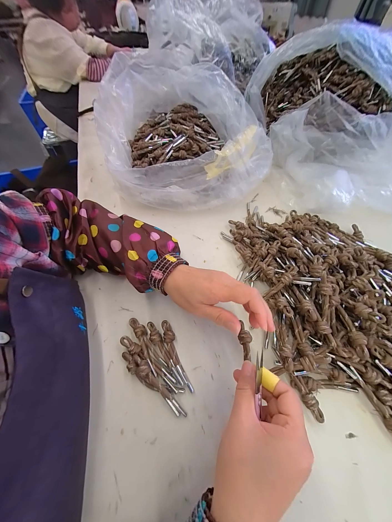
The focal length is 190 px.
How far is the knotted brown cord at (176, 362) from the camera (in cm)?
25.2
